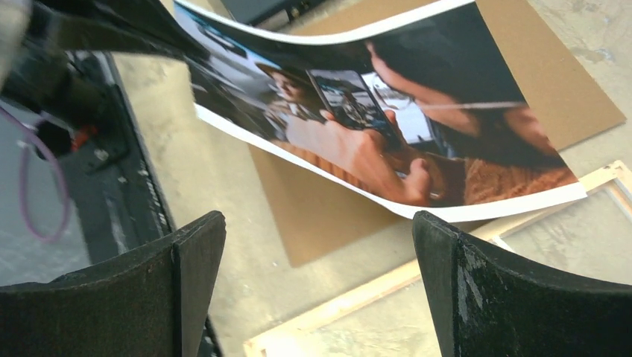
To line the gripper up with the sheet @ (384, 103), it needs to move 8.0 cm to the right.
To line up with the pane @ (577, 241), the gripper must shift right.
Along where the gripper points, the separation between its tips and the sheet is 24.8 cm.
